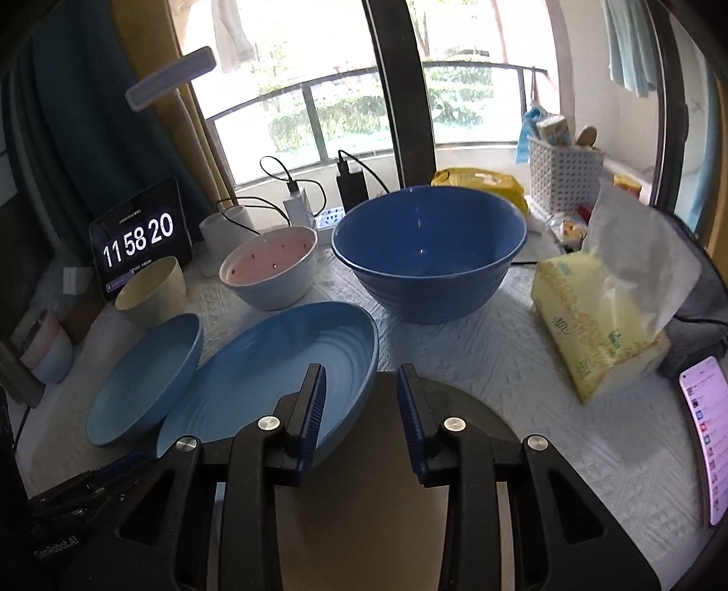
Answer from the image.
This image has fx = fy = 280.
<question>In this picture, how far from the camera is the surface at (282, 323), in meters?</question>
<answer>0.241m</answer>
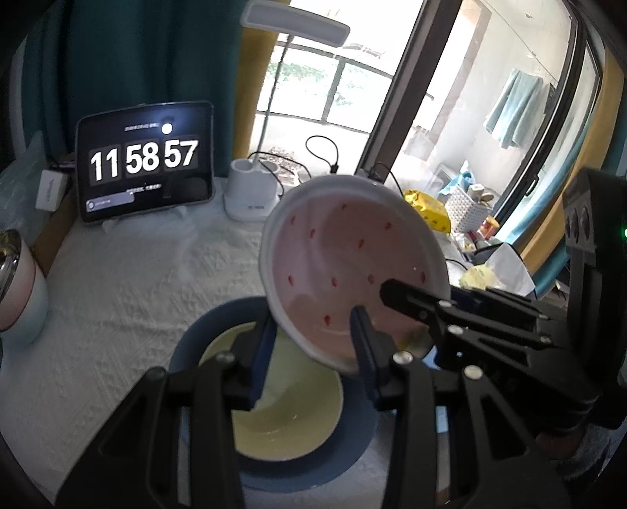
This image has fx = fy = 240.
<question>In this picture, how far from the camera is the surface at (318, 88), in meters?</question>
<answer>1.613m</answer>
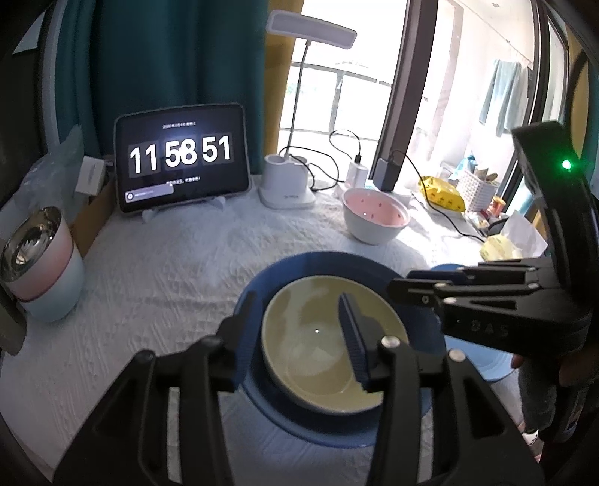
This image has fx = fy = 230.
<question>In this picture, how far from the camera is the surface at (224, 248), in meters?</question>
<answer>0.312m</answer>
